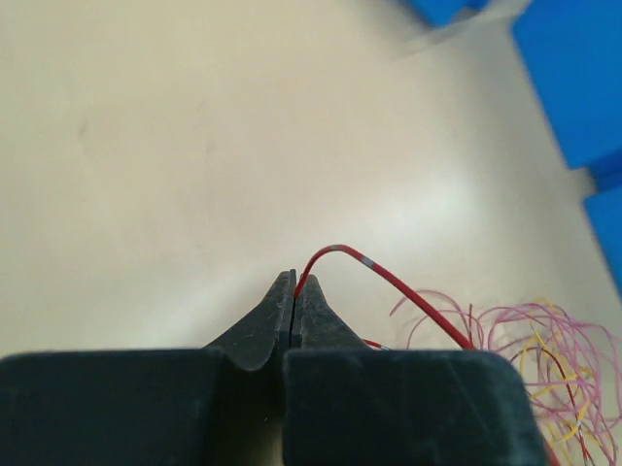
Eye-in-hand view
Compute the depth of pixel (548, 63) in camera coordinates. Tell me briefly. The camera sees pixel (548, 63) at a depth of 0.280 m.
How much distance separates the camera from pixel (220, 77)? Use a full sentence. As far as I can tell, pixel (220, 77) is 0.258 m from the camera.
How far does the camera sit from pixel (139, 53)? Tell me briefly. Pixel (139, 53) is at a depth of 0.252 m.
Please determine how far apart pixel (123, 165) and pixel (548, 63) are. Tell me briefly. As the crow flies, pixel (123, 165) to pixel (548, 63) is 0.309 m.
Taking 0.41 m as the threshold, is pixel (297, 267) beyond it from the camera? Answer yes or no. No
What is the distance between the camera and pixel (123, 165)? Tell me briefly. Pixel (123, 165) has a depth from the camera of 0.237 m.
